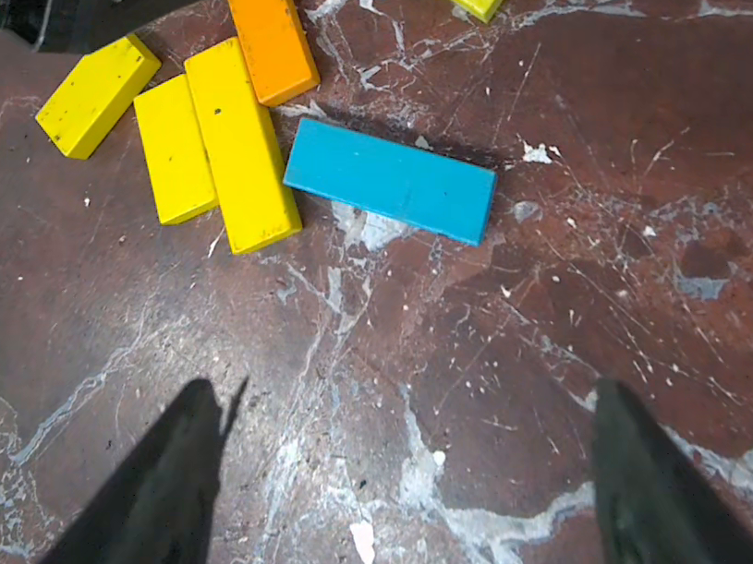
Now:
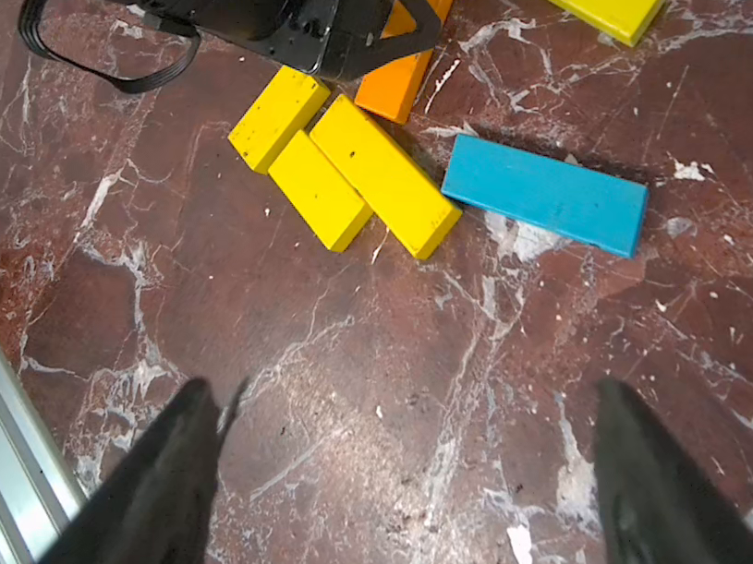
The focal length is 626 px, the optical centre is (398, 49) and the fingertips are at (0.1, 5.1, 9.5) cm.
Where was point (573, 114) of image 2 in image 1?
[425, 93]
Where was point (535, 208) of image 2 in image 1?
[382, 196]
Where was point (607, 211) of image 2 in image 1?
[454, 199]
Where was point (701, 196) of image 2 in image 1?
[548, 179]
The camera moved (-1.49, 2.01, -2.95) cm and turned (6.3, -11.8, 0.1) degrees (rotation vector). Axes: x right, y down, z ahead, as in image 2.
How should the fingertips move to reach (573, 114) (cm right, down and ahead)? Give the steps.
Same point in image 1: (425, 93)
Lens distortion: small
Without the rotation = (425, 93) rotated by (-6.3, 11.8, -0.1) degrees = (559, 166)
Disparity in y = 166 - 114 = 52 px
Pixels from centre = 166 - 49 = 117 px
Depth = (focal length * move down - pixels from centre * move ahead) / disparity = (626 * 2.01 - 117 * (-2.95)) / 52 = (1258.26 - (-345.15)) / 52 = 1603.41 / 52 = 30.8 cm
Right of the camera: about 8.6 cm
Down from the camera: about 3.0 cm
From the fingertips = (right, down, depth) - fingertips = (8.6, 3.0, 30.8) - (0.1, 5.1, 9.5) = (8.5, -2.1, 21.3) cm
Between the fingers? no
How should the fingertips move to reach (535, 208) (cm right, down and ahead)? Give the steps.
Same point in image 1: (382, 196)
Lens distortion: small
Without the rotation = (382, 196) rotated by (-6.3, 11.8, -0.1) degrees = (514, 274)
Disparity in y = 274 - 208 = 66 px
Pixels from centre = 274 - 49 = 225 px
Depth = (focal length * move down - pixels from centre * move ahead) / disparity = (626 * 2.01 - 225 * (-2.95)) / 66 = (1258.26 - (-663.75)) / 66 = 1922.01 / 66 = 29.1 cm
Right of the camera: about 6.4 cm
Down from the camera: about 6.9 cm
From the fingertips = (right, down, depth) - fingertips = (6.4, 6.9, 29.1) - (0.1, 5.1, 9.5) = (6.3, 1.8, 19.6) cm
Between the fingers? no
